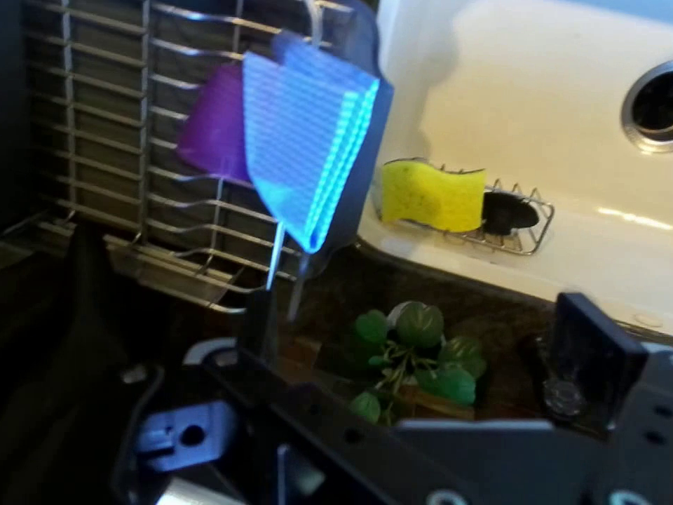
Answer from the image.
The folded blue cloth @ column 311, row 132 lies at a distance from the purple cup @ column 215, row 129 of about 10.6 centimeters.
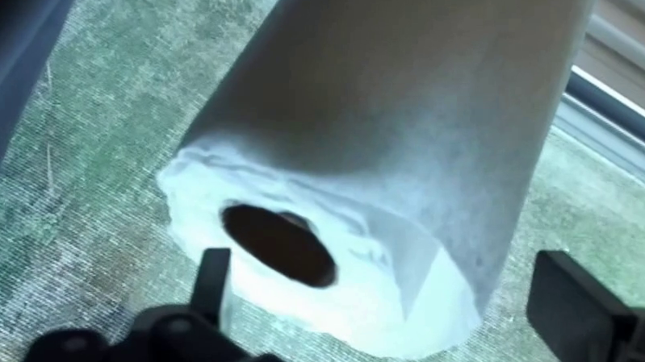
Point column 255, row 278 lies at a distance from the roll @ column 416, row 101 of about 7.5 centimeters.
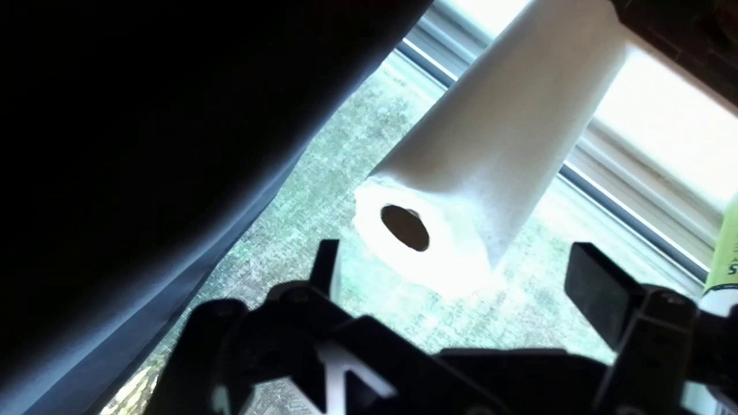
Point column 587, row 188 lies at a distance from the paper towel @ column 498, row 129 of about 24.3 centimeters.
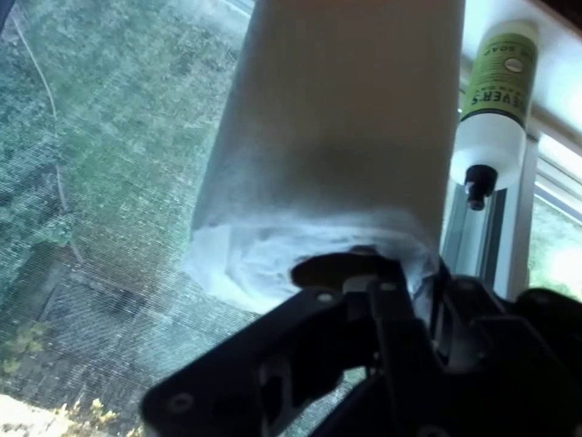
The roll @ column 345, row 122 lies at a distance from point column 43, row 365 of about 29.6 centimeters.
